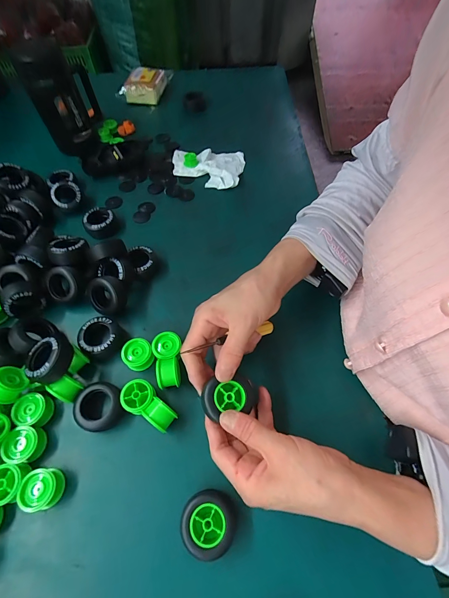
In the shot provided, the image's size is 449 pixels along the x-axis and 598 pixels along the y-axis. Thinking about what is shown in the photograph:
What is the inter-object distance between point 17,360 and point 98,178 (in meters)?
0.327

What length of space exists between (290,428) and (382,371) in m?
0.121

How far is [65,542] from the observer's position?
0.265 metres

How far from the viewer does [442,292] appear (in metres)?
0.195

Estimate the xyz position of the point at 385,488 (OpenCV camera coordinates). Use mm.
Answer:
(124, 146, 221)

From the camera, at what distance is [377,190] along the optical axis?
341 millimetres

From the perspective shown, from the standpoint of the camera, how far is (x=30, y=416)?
0.301 metres

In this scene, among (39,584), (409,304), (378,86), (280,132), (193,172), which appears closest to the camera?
(409,304)

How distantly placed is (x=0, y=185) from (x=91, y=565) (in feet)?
1.594

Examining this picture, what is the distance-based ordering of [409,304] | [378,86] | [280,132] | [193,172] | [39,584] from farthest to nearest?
[378,86] → [280,132] → [193,172] → [39,584] → [409,304]

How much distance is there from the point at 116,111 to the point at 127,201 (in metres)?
0.227

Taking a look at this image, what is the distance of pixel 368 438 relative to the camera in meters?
0.301

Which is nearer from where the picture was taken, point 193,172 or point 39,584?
point 39,584

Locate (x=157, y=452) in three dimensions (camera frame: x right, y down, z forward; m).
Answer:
(-0.071, 0.162, 0.302)

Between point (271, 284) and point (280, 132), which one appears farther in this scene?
point (280, 132)

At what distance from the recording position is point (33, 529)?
0.881ft

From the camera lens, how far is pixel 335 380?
0.345 metres

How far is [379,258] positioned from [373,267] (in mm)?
11

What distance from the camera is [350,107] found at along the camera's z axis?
1.541m

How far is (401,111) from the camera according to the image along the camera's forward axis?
10.04 inches

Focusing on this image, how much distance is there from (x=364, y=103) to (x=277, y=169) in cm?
147.0

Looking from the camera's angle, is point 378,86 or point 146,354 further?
point 378,86

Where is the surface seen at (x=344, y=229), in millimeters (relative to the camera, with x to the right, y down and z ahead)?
(140, -81, 337)
